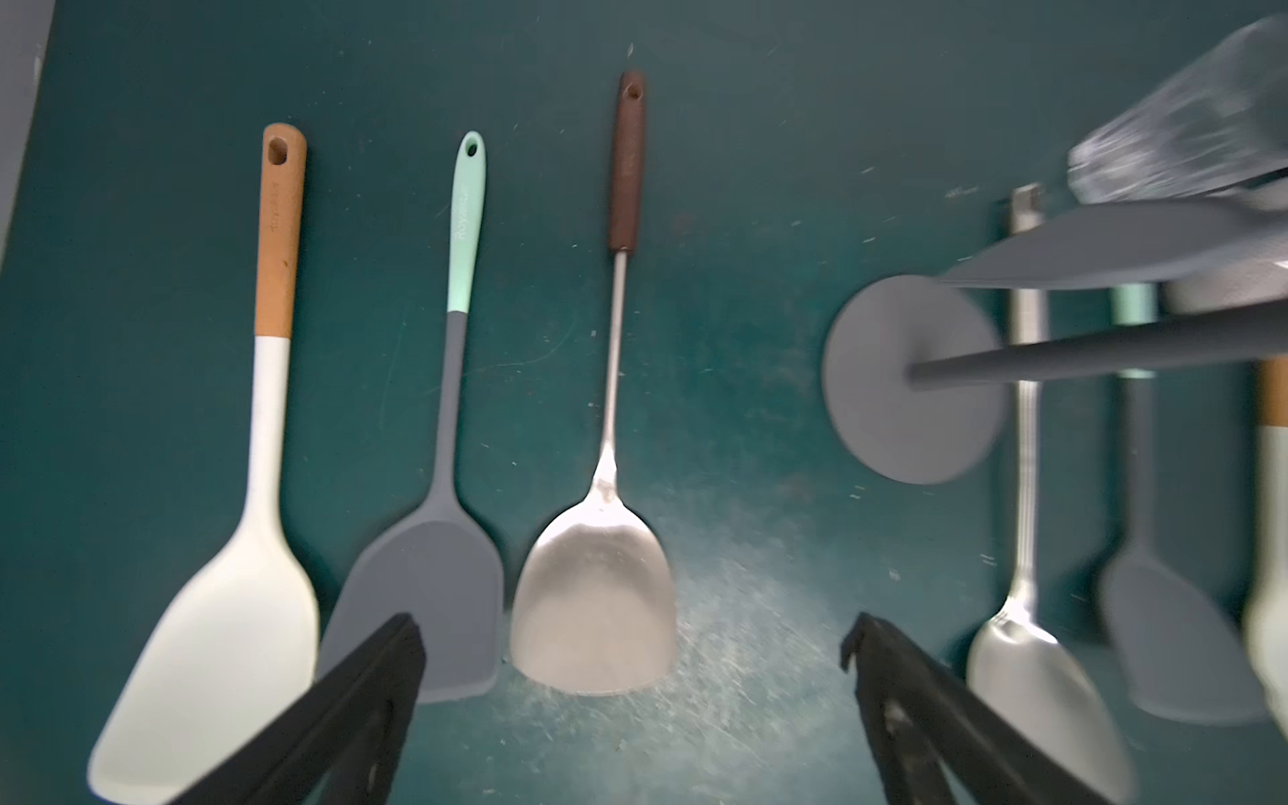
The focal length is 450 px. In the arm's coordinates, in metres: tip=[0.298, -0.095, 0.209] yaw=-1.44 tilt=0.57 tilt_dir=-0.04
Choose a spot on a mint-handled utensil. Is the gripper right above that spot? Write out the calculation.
Mint-handled utensil: pixel (426, 571)
Going straight down, the gripper lands at: (604, 502)
Error right in the image ≈ -0.106 m
Error up in the image ≈ -0.034 m
Image right, in the arm's axes = (cos(yaw), sin(yaw)) = (cos(-1.44), sin(-1.44)) = (0.130, -0.991)
Image up, in the arm's axes = (-sin(yaw), cos(yaw)) = (0.991, 0.130)
Move = error right × image right + error up × image up = -0.106 × (0.130, -0.991) + (-0.034) × (0.991, 0.130) = (-0.047, 0.101) m
Target = tip + move = (0.298, -0.095) + (-0.047, 0.101) = (0.251, 0.006) m
Distance to move = √((-0.047)² + 0.101²) = 0.111 m
Lined up (within 0.02 m)? 0.111 ≥ 0.02, so no
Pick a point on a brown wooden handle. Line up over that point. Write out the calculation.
Brown wooden handle: pixel (284, 141)
Going straight down, the gripper lands at: (604, 502)
Error right in the image ≈ -0.197 m
Error up in the image ≈ 0.212 m
Image right, in the arm's axes = (cos(yaw), sin(yaw)) = (cos(-1.44), sin(-1.44)) = (0.130, -0.991)
Image up, in the arm's axes = (-sin(yaw), cos(yaw)) = (0.991, 0.130)
Move = error right × image right + error up × image up = -0.197 × (0.130, -0.991) + 0.212 × (0.991, 0.130) = (0.184, 0.223) m
Target = tip + move = (0.298, -0.095) + (0.184, 0.223) = (0.482, 0.128) m
Distance to move = √(0.184² + 0.223²) = 0.289 m
Lined up to begin with (within 0.02 m)? 0.289 ≥ 0.02, so no
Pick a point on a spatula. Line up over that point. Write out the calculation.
Spatula: pixel (221, 672)
Going straight down, the gripper lands at: (604, 502)
Error right in the image ≈ -0.218 m
Error up in the image ≈ -0.084 m
Image right, in the arm's axes = (cos(yaw), sin(yaw)) = (cos(-1.44), sin(-1.44)) = (0.130, -0.991)
Image up, in the arm's axes = (-sin(yaw), cos(yaw)) = (0.991, 0.130)
Move = error right × image right + error up × image up = -0.218 × (0.130, -0.991) + (-0.084) × (0.991, 0.130) = (-0.112, 0.205) m
Target = tip + move = (0.298, -0.095) + (-0.112, 0.205) = (0.186, 0.110) m
Distance to move = √((-0.112)² + 0.205²) = 0.234 m
Lined up to begin with (within 0.02 m)? 0.234 ≥ 0.02, so no
